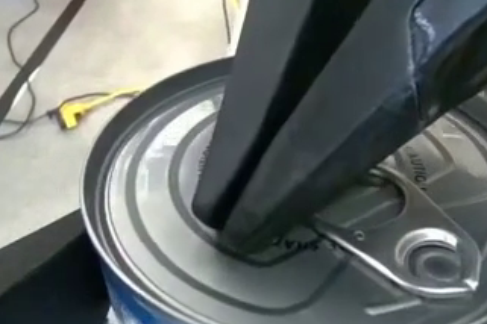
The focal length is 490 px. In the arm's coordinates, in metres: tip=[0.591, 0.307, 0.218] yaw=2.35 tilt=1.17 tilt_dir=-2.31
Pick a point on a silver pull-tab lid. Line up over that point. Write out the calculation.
Silver pull-tab lid: pixel (323, 264)
Going straight down, the gripper lands at: (310, 217)
Offset right in the image ≈ 0.002 m
Offset up in the image ≈ -0.025 m
Image right, in the arm's axes = (cos(yaw), sin(yaw)) = (cos(2.35), sin(2.35)) = (-0.703, 0.711)
Image up, in the arm's axes = (-sin(yaw), cos(yaw)) = (-0.711, -0.703)
Move = offset right · image right + offset up · image up = 0.002 · (-0.703, 0.711) + (-0.025) · (-0.711, -0.703) = (0.016, 0.019) m
Target = tip + move = (0.591, 0.307) + (0.016, 0.019) = (0.607, 0.326) m
Distance to move = √(0.016² + 0.019²) = 0.025 m
Lined up before the move (within 0.02 m)? 0.025 ≥ 0.02, so no
